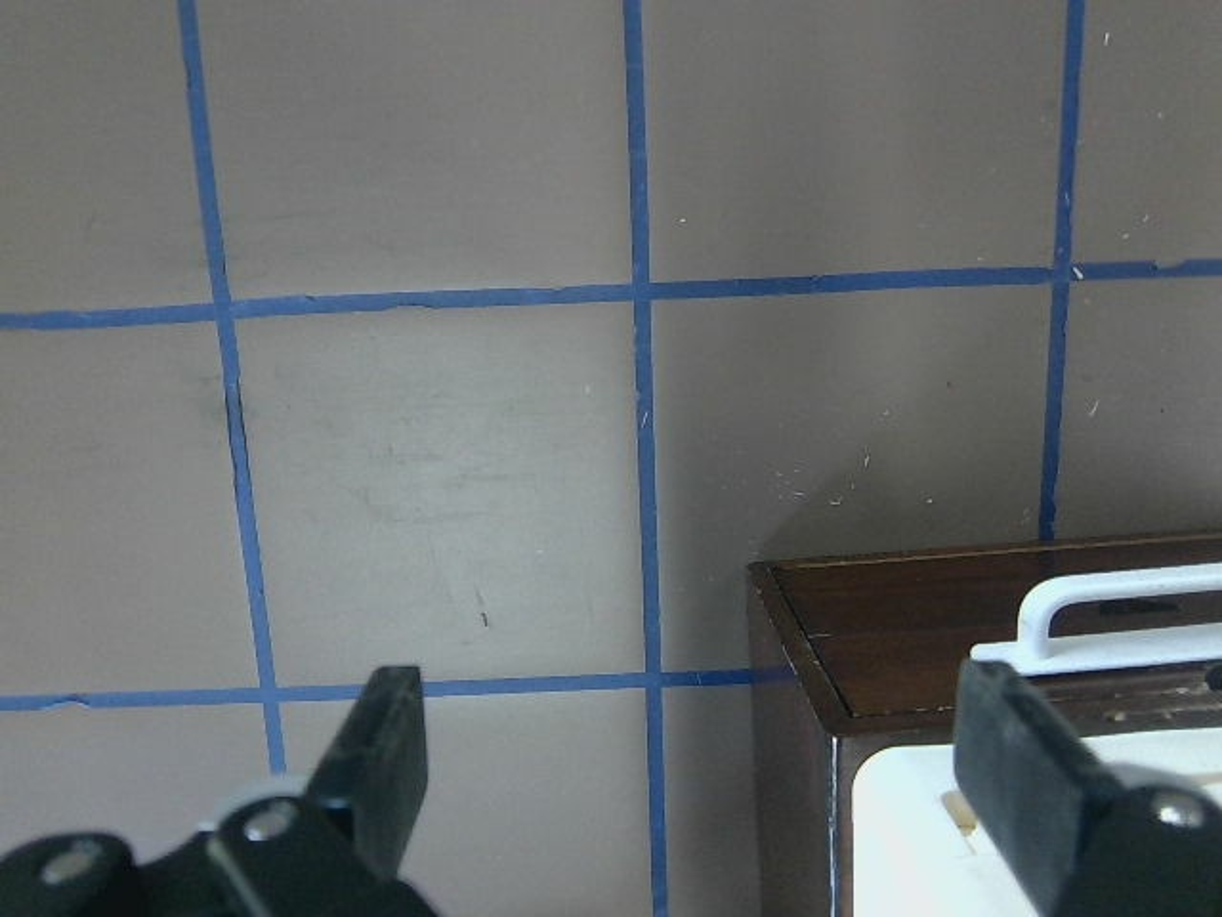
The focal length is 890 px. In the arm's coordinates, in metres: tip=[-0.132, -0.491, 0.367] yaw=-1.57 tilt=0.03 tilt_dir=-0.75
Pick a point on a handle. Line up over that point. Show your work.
Handle: at (1033, 654)
Where the gripper would land: (645, 409)
Error right in the image ≈ 0.159 m
Error up in the image ≈ -0.086 m
Image right, in the arm's axes = (cos(yaw), sin(yaw)) = (cos(-1.57), sin(-1.57)) = (0.001, -1.000)
Image up, in the arm's axes = (-sin(yaw), cos(yaw)) = (1.000, 0.001)
Move = error right × image right + error up × image up = 0.159 × (0.001, -1.000) + (-0.086) × (1.000, 0.001) = (-0.086, -0.159) m
New position = tip + move = (-0.132, -0.491) + (-0.086, -0.159) = (-0.218, -0.650) m
Length of the move = √((-0.086)² + (-0.159)²) = 0.181 m
Lined up before moving (within 0.02 m)? 0.181 ≥ 0.02, so no
